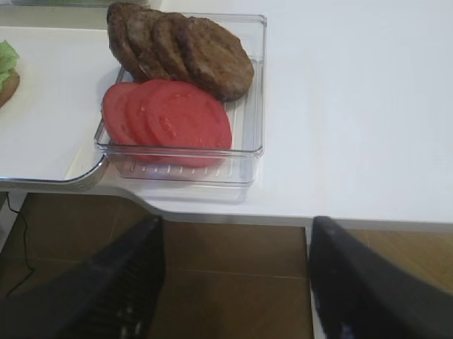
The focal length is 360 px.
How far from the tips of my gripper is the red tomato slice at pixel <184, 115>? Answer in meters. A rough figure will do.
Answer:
I estimate 0.21m.
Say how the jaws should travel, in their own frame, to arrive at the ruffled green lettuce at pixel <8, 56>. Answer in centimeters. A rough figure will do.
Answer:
The TCP reaches the ruffled green lettuce at pixel <8, 56> after a tool-frame translation of 24cm left, 4cm up and 29cm forward.
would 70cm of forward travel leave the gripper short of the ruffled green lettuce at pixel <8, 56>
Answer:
No
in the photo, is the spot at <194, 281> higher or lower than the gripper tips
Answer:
The spot at <194, 281> is lower in the photo.
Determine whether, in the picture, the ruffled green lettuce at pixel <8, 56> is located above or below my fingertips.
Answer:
In the picture, the ruffled green lettuce at pixel <8, 56> is above the fingertips.
